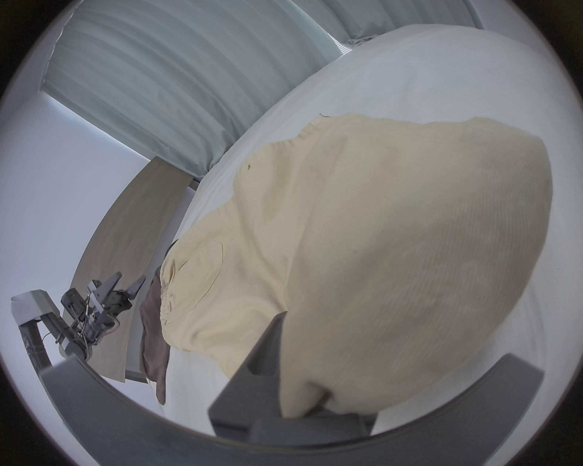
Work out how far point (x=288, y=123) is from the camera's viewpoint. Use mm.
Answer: It's about 352 mm away.
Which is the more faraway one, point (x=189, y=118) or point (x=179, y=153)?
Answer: Looks like point (x=179, y=153).
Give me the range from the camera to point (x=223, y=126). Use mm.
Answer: 927 mm.
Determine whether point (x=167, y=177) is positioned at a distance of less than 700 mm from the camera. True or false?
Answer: false
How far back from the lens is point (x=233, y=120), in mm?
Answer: Maybe 927 mm.
